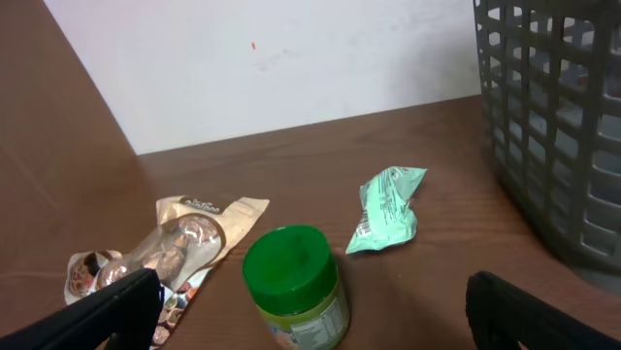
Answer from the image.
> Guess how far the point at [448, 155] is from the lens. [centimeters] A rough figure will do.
43 cm
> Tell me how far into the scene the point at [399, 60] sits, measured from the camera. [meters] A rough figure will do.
0.55 m
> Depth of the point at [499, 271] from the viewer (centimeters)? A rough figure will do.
27 cm
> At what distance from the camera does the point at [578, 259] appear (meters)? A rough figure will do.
0.23 m
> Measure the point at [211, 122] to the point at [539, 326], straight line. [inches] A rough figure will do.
26 in
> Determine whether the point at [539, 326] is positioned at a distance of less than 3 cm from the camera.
no
